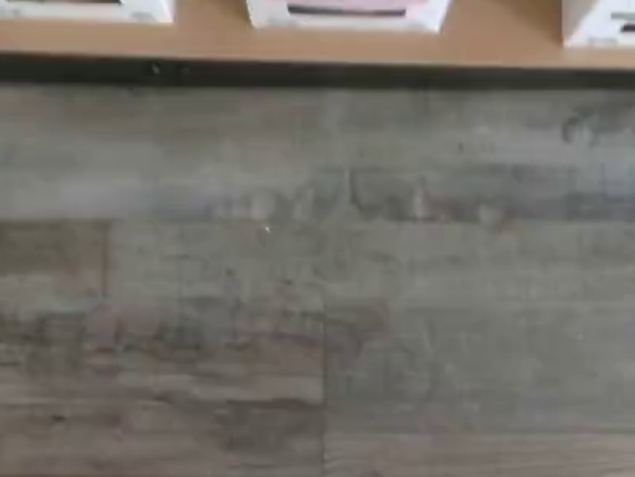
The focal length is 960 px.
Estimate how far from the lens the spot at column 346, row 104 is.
Roughly 0.678m from the viewpoint.
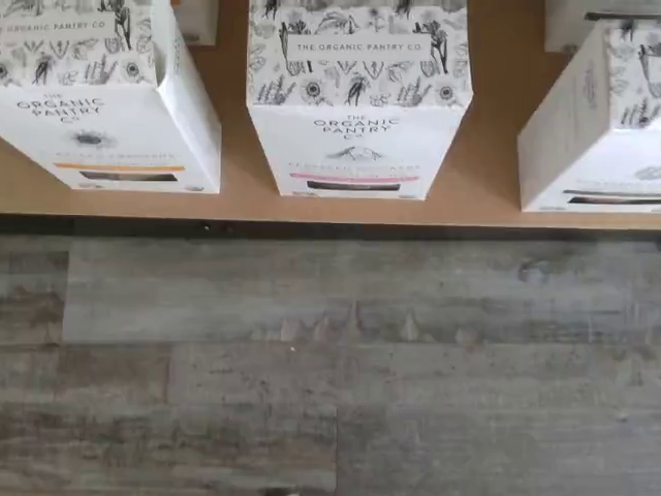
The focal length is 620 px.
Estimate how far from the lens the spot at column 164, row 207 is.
Roughly 0.511m from the viewpoint.
